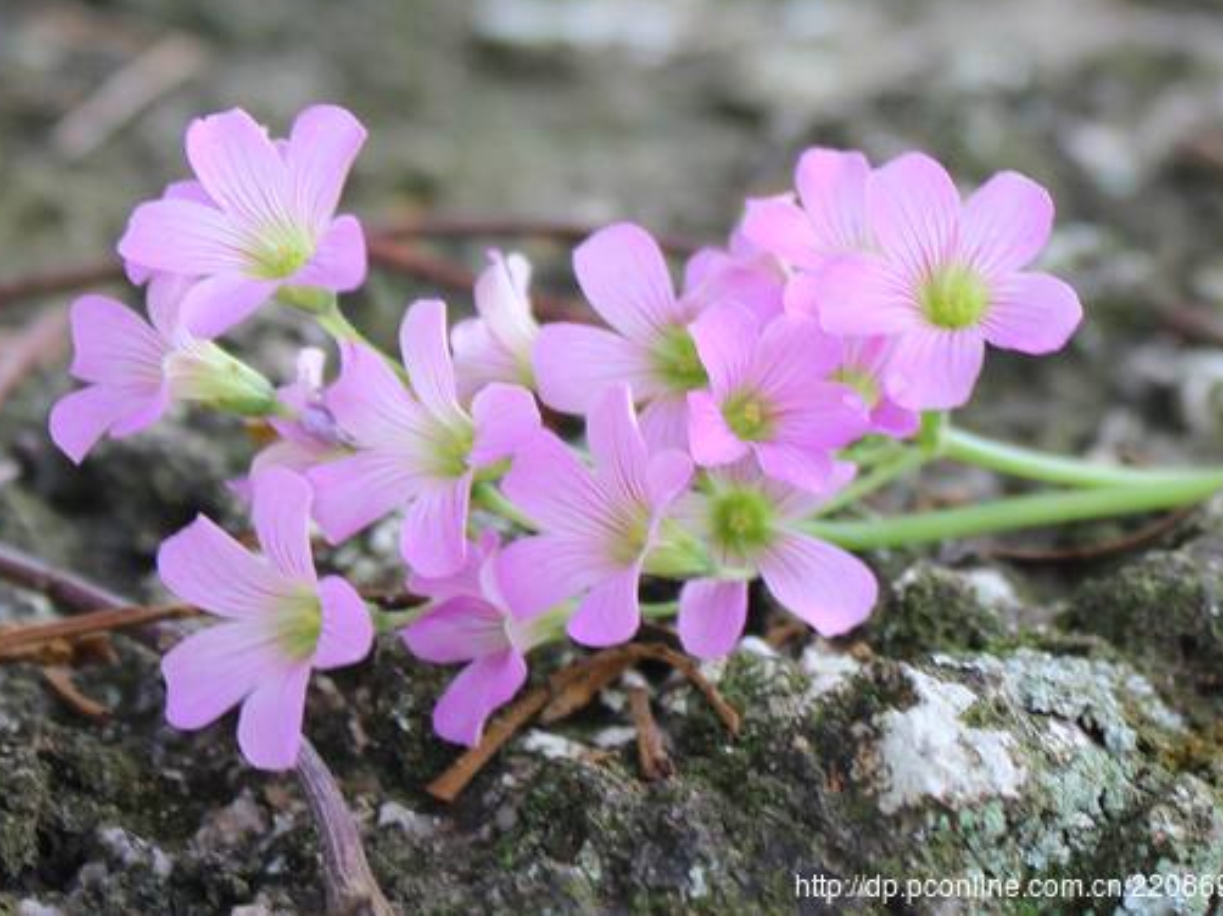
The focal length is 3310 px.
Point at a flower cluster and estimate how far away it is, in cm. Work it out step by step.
Pixel: (503, 398)
Edges: (71, 456), (1080, 317)
Apparent size = √((1080 − 71)² + (456 − 317)²) = 1019 px
Real size ≈ 6.5 cm
Depth = focal length × real size / apparent size = 3310 × 6.5 / 1019 = 21.1 cm
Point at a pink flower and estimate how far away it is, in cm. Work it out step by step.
Pixel: (257, 624)
Edges: (249, 758), (269, 473)
Apparent size = √((269 − 249)² + (758 − 473)²) = 286 px
Real size ≈ 1.8 cm
Depth = focal length × real size / apparent size = 3310 × 1.8 / 286 = 20.8 cm
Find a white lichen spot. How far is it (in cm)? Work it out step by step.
Pixel: (944, 751)
Edges: (878, 719), (1022, 790)
Apparent size = √((1022 − 878)² + (790 − 719)²) = 161 px
Real size ≈ 1.0 cm
Depth = focal length × real size / apparent size = 3310 × 1.0 / 161 = 20.6 cm
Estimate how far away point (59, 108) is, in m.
0.322
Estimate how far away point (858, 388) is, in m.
0.214
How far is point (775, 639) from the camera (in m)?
0.229
